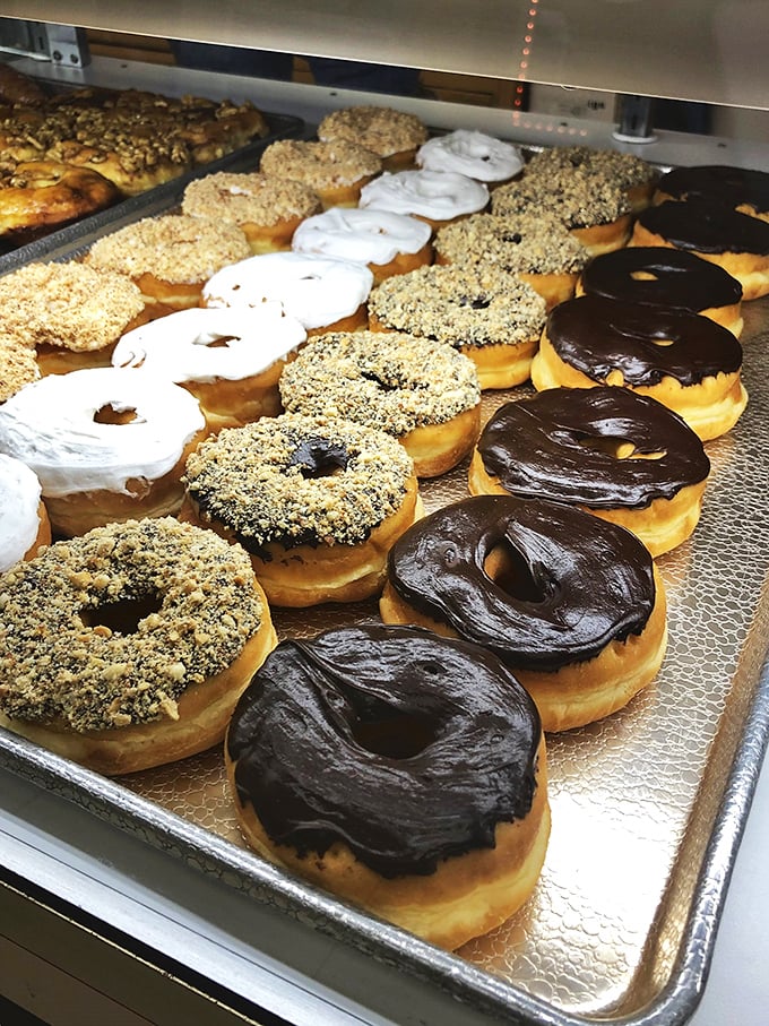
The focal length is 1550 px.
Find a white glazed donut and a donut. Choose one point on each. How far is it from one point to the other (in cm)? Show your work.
White glazed donut: pixel (297, 289), depth ≈ 73.9 cm
Donut: pixel (395, 776), depth ≈ 48.3 cm
Offset across the image ≈ 19.4 cm
Depth offset = 73.9 - 48.3 = 25.6 cm
Total distance = √(offset across the image² + depth offset²) = √(19.4² + 25.6²) = 32.1 cm
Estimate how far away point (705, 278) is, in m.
0.749
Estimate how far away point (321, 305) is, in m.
0.730
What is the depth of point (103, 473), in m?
0.603
